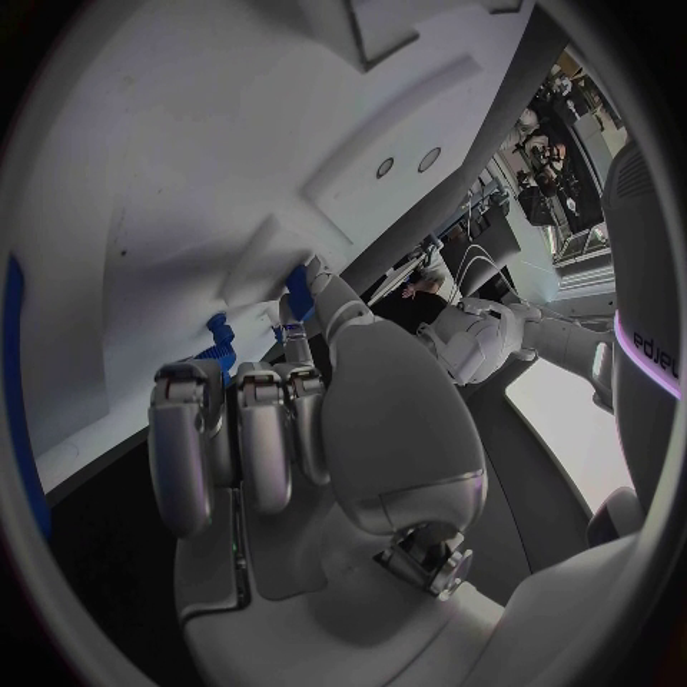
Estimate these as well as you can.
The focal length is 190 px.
The depth at the surface at (327, 159) is 7.3 centimeters.
The actual distance between the surface at (261, 275) and the surface at (334, 140) is close to 6.8 centimeters.
From the lens, the surface at (239, 312) is about 13.4 centimeters away.
Behind the surface at (334, 140), at a greater camera distance, sits the surface at (265, 334), by 16.2 centimeters.
